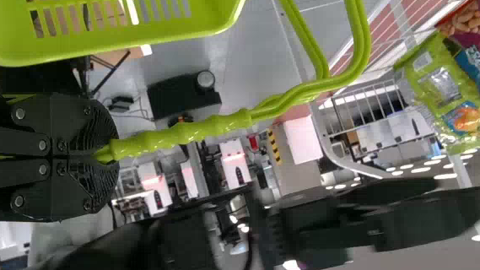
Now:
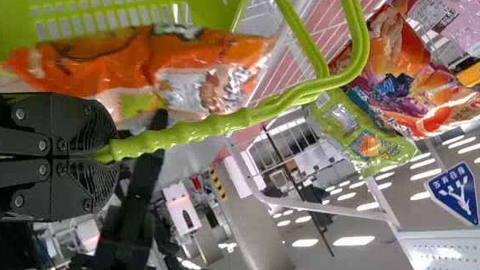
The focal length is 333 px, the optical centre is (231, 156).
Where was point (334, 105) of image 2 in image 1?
[435, 69]
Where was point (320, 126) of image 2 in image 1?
[412, 91]
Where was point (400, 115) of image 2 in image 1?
out of view
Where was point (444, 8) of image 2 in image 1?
out of view
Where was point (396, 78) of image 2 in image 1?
out of view
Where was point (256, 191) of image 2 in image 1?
[330, 150]
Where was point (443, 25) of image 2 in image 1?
out of view
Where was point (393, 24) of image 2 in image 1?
out of view
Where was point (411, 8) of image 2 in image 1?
out of view
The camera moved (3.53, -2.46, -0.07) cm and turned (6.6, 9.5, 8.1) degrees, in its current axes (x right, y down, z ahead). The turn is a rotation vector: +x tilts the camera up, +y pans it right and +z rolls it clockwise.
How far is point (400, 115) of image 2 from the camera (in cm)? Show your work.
Match in image 1: out of view, so can't triangulate
Depth by eye ≈ 48.8 cm
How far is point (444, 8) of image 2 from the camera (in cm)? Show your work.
Match in image 1: out of view, so can't triangulate
Depth by eye ≈ 34.1 cm
